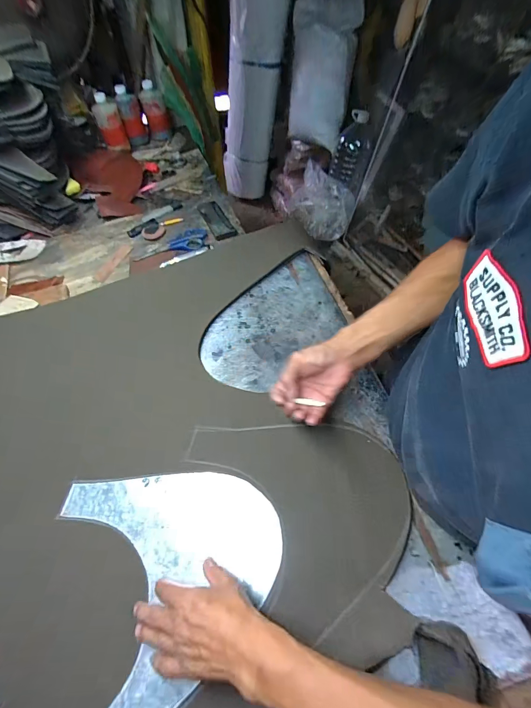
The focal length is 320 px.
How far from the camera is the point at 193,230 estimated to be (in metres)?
0.789

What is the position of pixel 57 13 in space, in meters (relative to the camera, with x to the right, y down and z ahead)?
(-0.567, -0.926, 0.876)

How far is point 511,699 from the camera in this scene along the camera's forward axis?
13.54 inches

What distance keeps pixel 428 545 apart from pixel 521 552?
0.229m

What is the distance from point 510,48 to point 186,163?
1.086 metres

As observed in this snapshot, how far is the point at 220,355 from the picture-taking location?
589 millimetres

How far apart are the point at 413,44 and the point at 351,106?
1.744ft

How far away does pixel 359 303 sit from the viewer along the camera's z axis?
1.711 meters

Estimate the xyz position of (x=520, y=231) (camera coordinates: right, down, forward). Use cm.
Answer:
(16.4, -7.9, 20.8)

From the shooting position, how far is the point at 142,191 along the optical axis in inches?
36.48

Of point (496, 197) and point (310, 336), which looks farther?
point (310, 336)

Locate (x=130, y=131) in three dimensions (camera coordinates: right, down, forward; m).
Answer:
(-0.429, -0.707, 1.023)

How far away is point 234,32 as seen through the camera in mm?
1506

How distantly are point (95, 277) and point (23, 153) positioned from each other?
0.994 ft

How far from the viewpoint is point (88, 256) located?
0.784m

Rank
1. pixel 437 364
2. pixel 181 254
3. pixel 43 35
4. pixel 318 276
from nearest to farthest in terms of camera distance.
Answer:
pixel 437 364, pixel 318 276, pixel 181 254, pixel 43 35

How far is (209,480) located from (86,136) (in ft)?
3.633

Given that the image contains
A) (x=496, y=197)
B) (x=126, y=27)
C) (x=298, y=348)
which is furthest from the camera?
(x=126, y=27)

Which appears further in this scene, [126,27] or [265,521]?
[126,27]

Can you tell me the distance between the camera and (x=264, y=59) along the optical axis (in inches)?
64.05

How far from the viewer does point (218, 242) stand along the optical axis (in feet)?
2.539

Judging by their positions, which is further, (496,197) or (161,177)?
(161,177)

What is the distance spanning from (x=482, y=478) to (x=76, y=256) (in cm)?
89.5
